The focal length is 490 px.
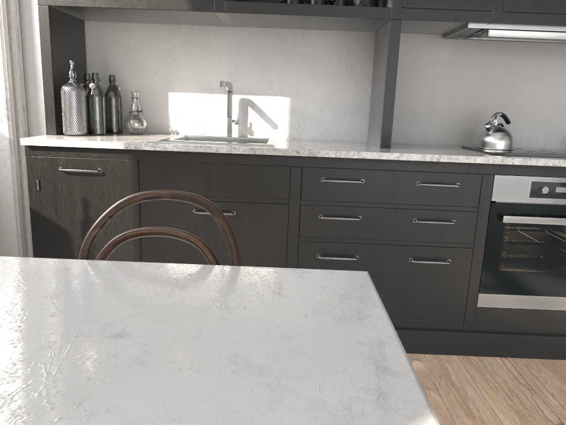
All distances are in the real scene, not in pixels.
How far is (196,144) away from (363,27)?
42.2 inches

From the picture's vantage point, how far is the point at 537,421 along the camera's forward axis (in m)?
1.86

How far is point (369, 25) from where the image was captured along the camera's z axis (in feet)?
7.86

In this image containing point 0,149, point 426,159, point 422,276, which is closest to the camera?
point 426,159

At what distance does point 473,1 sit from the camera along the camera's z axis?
7.20ft

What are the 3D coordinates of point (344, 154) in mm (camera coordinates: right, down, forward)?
(264, -268, 2119)

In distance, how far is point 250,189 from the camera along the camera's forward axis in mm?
2191

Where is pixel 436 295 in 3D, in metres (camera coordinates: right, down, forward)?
(0.72, 0.37, 2.29)

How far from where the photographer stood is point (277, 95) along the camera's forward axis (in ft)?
8.83

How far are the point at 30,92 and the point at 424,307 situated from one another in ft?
7.78

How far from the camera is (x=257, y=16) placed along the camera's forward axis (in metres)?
2.29

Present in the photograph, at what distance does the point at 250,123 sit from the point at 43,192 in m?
1.11

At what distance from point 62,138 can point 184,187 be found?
583mm

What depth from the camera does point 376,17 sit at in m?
2.21

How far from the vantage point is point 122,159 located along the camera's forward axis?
85.3 inches

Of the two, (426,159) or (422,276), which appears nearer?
(426,159)

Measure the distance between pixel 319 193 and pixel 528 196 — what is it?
929mm

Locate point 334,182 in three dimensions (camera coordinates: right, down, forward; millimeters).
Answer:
(227, -151, 2153)

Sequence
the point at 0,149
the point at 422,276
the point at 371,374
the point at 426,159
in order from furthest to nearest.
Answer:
the point at 0,149 > the point at 422,276 > the point at 426,159 > the point at 371,374

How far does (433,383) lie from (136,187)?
5.09ft

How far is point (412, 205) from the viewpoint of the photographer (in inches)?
86.4

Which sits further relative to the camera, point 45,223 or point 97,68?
point 97,68

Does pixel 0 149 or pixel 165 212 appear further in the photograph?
pixel 0 149
